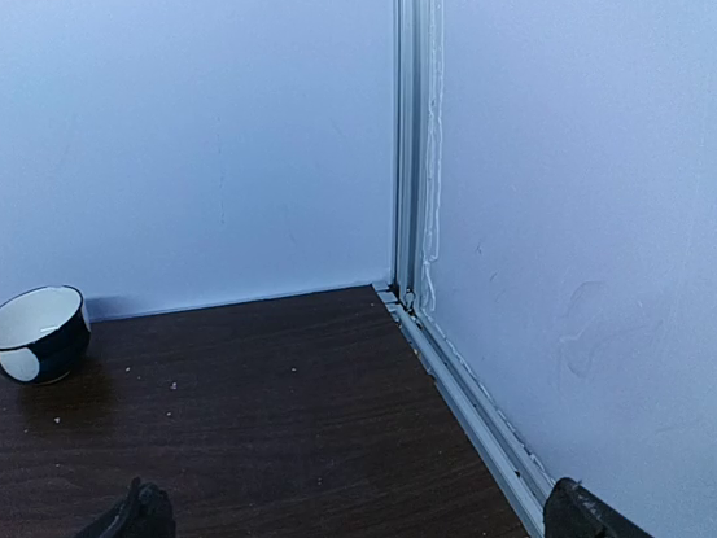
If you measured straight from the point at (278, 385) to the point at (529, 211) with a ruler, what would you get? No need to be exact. ~25 cm
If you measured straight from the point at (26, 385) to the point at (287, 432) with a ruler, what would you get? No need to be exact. ~27 cm
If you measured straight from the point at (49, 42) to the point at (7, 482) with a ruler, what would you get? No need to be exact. ~41 cm
